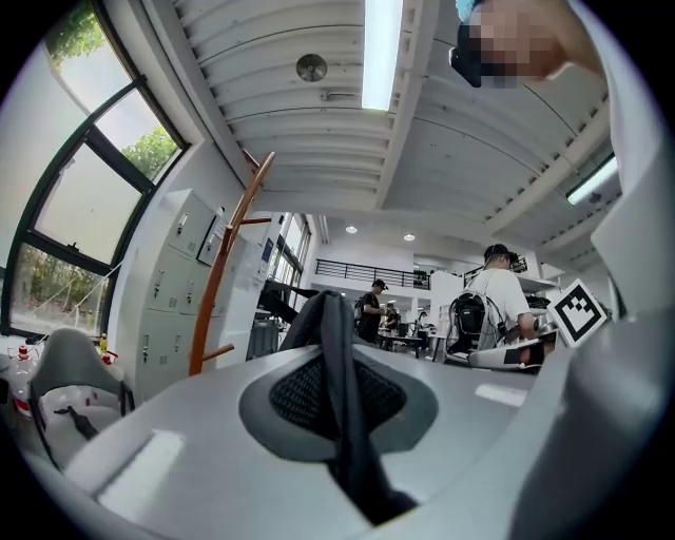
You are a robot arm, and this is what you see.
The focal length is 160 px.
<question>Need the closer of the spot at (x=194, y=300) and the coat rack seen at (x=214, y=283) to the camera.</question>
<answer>coat rack seen at (x=214, y=283)</answer>
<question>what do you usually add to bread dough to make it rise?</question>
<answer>yeast</answer>
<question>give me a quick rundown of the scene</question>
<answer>Fisheye view of a bright indoor workspace with a white ribbed ceiling, lockers and a wooden coat stand by big windows on the left. A smooth grey surface with a black mesh patch and a dark strap-like piece fills the foreground. Several people are around, including one in a white shirt with a backpack and one close to the camera at the top right with a blurred face.</answer>
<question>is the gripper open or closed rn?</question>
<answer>can't tell from this view</answer>
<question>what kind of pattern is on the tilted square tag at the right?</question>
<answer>black and white blocky marker pattern</answer>
